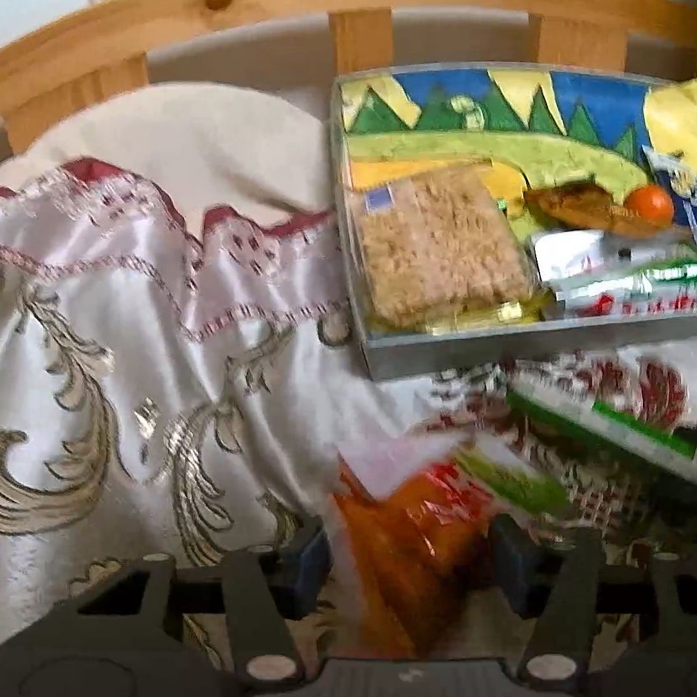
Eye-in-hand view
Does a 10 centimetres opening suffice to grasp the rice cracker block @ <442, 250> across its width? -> Yes
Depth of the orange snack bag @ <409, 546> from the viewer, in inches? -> 5.3 inches
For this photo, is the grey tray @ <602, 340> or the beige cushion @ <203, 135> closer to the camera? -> The grey tray
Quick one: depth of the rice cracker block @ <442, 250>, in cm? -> 22.0 centimetres
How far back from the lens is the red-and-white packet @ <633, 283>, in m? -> 0.200 metres
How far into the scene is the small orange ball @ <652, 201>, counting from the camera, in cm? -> 23.8 centimetres
